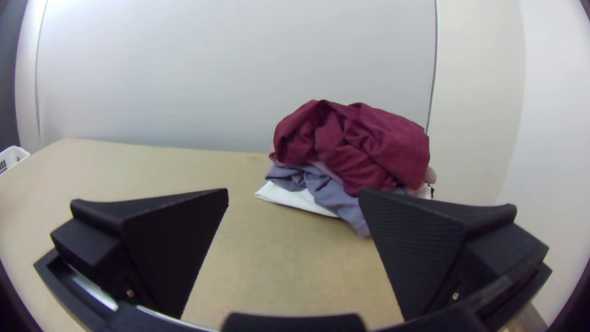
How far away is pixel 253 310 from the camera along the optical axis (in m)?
0.15

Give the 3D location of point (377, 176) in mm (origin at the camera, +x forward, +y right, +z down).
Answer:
(259, 106, 47)

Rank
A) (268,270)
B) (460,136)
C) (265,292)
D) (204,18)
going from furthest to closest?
1. (460,136)
2. (204,18)
3. (268,270)
4. (265,292)

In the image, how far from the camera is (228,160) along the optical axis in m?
0.50

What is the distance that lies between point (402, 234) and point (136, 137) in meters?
0.75

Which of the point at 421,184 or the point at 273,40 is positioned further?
the point at 273,40

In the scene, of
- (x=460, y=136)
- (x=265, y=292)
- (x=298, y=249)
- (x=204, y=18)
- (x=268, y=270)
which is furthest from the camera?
(x=460, y=136)

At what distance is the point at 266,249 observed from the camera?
0.24m

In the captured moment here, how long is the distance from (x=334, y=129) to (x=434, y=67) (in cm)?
61.8

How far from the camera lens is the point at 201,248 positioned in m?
0.07

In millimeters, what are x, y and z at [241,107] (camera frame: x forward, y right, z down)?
(581, -152, -93)

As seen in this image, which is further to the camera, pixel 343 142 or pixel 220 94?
pixel 220 94

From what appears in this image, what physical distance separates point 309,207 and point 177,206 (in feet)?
0.88

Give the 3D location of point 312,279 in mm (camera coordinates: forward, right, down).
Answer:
(201, 19, 156)

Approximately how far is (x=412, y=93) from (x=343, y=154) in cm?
53.0

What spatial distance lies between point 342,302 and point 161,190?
0.35 metres

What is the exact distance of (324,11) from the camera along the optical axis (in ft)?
1.73

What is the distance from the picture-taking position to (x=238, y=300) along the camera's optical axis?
0.16 meters

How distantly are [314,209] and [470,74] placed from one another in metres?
0.67

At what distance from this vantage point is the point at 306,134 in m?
0.30

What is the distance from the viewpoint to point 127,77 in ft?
1.62

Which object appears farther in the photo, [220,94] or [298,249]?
[220,94]

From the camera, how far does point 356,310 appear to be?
157 millimetres
